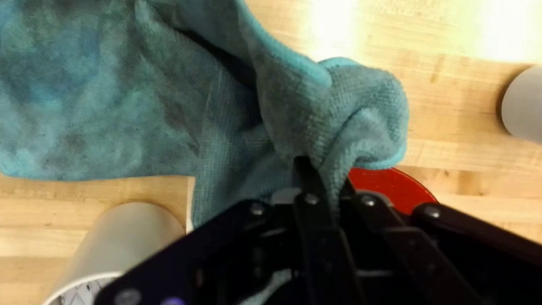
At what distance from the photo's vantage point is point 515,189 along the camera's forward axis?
1.306 feet

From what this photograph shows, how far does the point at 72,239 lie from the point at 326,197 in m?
0.266

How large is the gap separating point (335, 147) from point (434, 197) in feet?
0.776

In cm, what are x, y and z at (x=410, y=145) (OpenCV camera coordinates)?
(12.8, -0.6, 35.6)

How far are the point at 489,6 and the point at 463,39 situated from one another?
34 mm

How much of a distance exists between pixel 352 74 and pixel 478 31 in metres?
0.246

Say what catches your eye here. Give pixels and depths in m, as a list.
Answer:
- cloth (101,91): 0.274 m

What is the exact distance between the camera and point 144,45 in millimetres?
259

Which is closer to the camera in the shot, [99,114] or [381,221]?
[381,221]

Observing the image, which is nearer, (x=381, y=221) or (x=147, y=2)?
(x=381, y=221)

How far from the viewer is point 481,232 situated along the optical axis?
0.112 metres

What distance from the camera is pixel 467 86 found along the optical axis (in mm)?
351

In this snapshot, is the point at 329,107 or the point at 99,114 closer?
the point at 329,107

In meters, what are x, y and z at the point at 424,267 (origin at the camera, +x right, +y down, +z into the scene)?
(0.036, 0.027, 0.091)

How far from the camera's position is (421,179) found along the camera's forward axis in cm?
37.0

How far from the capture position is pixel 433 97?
13.67 inches

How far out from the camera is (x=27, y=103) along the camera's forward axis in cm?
26.9

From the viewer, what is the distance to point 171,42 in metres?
0.260
